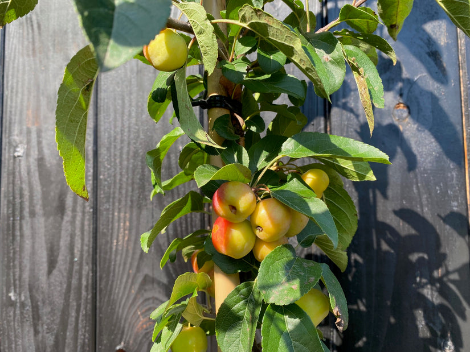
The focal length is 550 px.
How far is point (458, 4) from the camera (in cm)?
39.9
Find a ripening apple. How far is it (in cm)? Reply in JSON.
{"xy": [270, 219], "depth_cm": 38.4}
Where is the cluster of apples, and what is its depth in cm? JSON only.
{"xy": [260, 219], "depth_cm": 38.9}
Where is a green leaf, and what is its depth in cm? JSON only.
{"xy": [74, 116], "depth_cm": 36.5}
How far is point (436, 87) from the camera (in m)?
0.551
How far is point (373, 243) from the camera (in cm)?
55.0
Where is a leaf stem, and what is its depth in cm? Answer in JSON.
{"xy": [230, 23], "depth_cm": 38.5}
